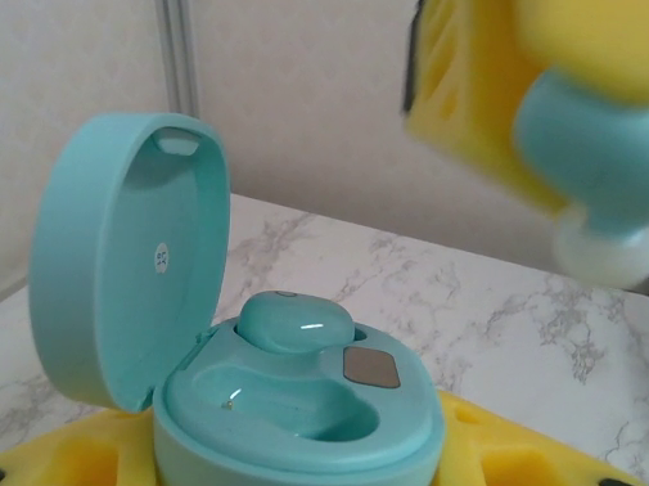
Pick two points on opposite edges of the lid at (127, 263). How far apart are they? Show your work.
True size ≈ 3.6 cm
Edge pixels: (105, 406), (150, 115)
Size in pixels = √((150 - 105)² + (406 - 115)²) = 294 px
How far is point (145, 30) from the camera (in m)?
0.715
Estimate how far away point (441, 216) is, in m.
0.728
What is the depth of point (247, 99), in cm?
77.4
